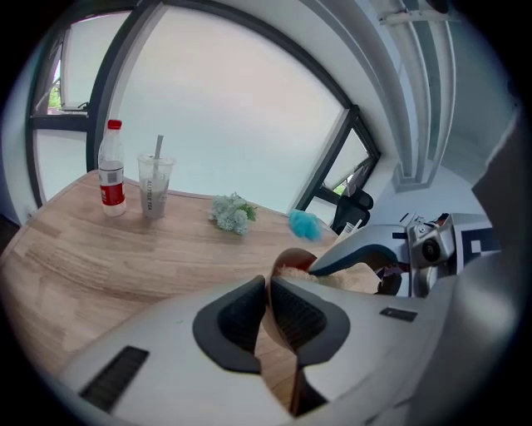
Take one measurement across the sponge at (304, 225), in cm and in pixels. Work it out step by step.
Actual size ~ 14.7 cm
Edge pixels: (289, 225), (320, 225)
Size in pixels = 320 - 289 = 31 px
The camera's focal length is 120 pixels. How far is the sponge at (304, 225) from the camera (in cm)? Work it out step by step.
Distance from the camera = focal length * actual size / size in pixels = 120 * 14.7 / 31 = 56.9 cm
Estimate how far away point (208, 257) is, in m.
0.26
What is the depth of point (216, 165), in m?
0.76
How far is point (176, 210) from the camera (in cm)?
33.0
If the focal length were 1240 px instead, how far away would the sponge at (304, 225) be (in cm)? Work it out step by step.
Distance from the camera = focal length * actual size / size in pixels = 1240 * 14.7 / 31 = 588.0 cm
